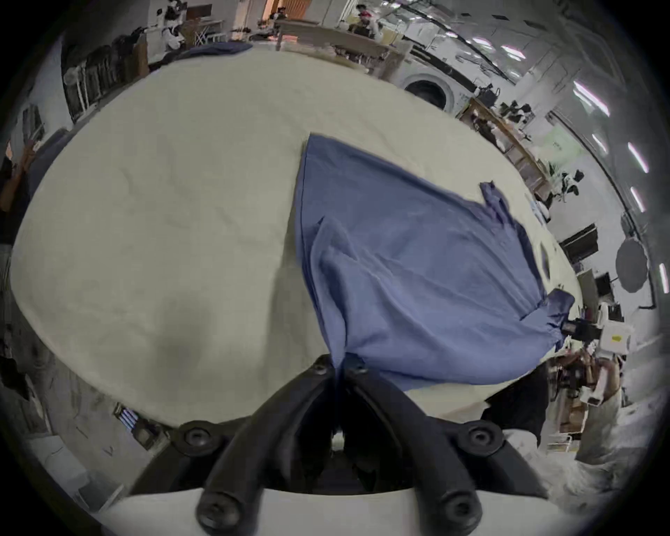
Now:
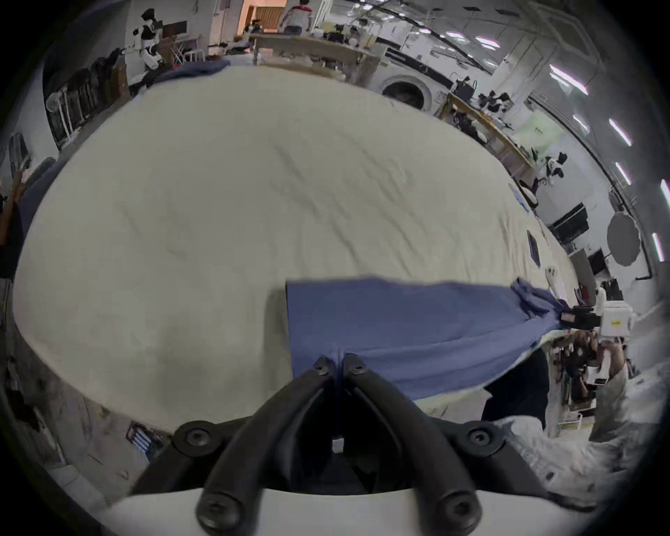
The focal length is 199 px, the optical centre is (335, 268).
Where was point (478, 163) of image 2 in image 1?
[495, 167]
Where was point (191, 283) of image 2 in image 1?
[191, 261]
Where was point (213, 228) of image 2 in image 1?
[220, 206]
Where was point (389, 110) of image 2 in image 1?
[409, 105]
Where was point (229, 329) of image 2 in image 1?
[228, 313]
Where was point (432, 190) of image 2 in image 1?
[449, 189]
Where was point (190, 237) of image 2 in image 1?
[195, 213]
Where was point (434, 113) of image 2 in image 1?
[455, 115]
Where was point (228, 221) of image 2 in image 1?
[236, 199]
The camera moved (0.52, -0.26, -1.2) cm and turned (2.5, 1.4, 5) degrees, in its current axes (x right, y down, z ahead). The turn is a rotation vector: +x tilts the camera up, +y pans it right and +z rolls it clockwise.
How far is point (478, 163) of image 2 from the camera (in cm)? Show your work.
Same point in image 1: (495, 167)
Lens distortion: too large to triangulate
Depth ≈ 67.7 cm
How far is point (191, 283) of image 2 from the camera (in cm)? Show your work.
Same point in image 1: (191, 261)
Lens distortion: too large to triangulate
Depth ≈ 17.0 cm
